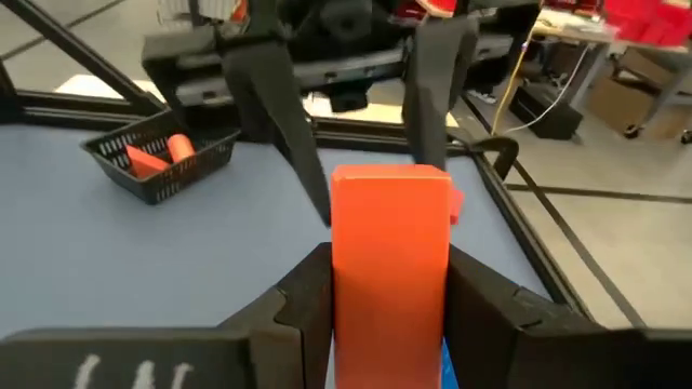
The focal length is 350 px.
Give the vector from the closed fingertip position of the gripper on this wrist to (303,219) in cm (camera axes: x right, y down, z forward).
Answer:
(-6.6, 1.1, 32.5)

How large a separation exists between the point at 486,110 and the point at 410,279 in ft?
10.014

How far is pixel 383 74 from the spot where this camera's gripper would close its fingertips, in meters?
0.104

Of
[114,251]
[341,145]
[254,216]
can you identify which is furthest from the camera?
[341,145]

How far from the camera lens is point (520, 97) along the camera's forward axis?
2.906 meters

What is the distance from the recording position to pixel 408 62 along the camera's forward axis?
164 mm

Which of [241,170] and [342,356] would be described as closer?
[342,356]

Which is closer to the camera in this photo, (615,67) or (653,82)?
(653,82)

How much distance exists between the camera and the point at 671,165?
2.572 m

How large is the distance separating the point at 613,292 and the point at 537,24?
155.9 cm

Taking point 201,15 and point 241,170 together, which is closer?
point 241,170

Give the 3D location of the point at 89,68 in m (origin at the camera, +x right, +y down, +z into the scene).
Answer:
(-0.347, -0.171, 0.464)

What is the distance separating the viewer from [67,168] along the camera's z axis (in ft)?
1.459

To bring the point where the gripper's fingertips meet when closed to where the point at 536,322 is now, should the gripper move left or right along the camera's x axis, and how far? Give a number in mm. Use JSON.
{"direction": "right", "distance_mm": 21}

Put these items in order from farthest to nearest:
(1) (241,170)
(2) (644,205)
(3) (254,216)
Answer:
1. (2) (644,205)
2. (1) (241,170)
3. (3) (254,216)

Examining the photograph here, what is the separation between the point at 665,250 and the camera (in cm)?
180.9

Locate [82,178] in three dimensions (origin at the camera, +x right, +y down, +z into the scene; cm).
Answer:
(-33.4, -2.2, 43.5)

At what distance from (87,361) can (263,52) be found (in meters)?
0.135

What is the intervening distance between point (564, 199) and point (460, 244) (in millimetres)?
1952

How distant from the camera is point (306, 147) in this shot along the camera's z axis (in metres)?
0.142

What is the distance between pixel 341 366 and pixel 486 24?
0.170m

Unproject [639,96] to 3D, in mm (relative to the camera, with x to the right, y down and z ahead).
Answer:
(2326, -794, 2753)

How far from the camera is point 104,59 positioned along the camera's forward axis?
46.8 centimetres

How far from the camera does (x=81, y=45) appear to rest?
45.1 centimetres

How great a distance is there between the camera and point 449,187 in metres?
0.083

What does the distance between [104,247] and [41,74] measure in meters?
2.672

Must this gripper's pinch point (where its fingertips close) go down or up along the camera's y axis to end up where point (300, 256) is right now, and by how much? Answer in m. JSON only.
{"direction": "down", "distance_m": 0.049}
